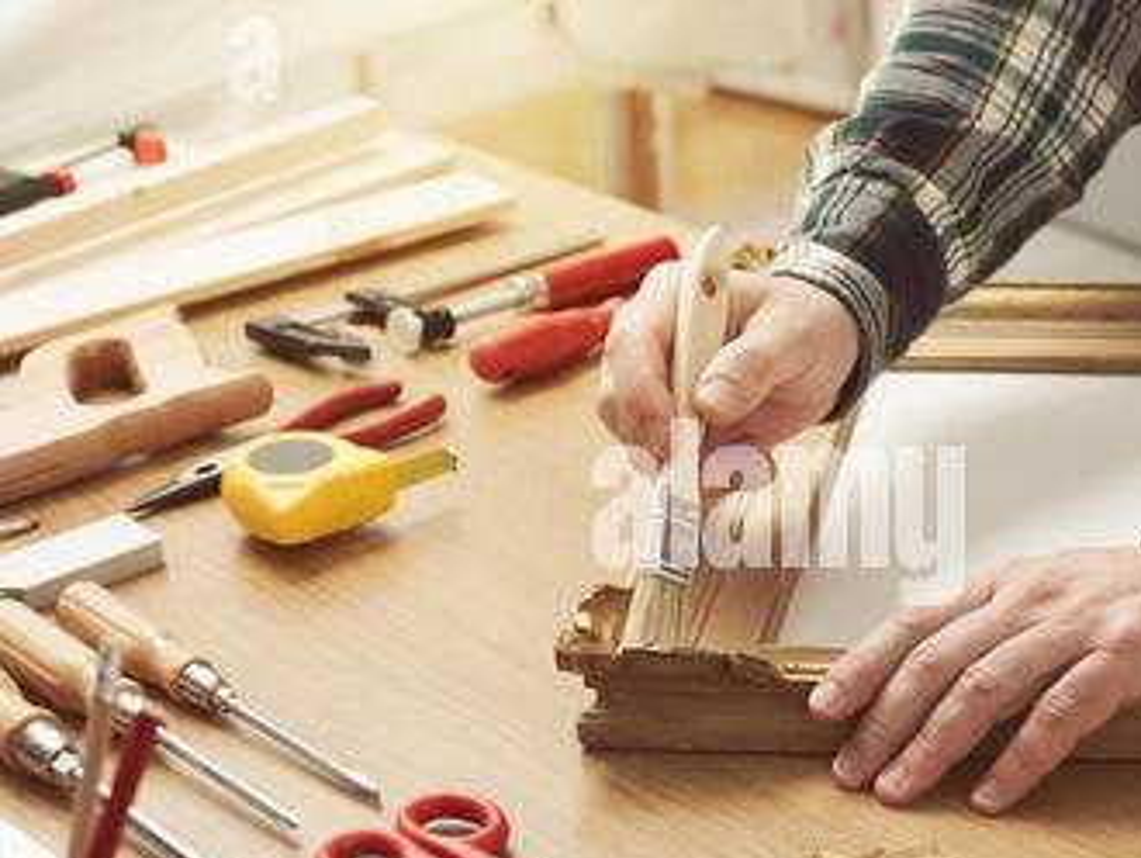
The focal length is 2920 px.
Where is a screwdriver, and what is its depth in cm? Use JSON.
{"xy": [184, 672], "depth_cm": 125.1}
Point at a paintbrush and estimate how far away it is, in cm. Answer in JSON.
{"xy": [686, 454], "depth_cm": 131.8}
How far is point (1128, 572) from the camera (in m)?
1.265
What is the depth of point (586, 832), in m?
1.189
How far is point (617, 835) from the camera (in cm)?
118.7
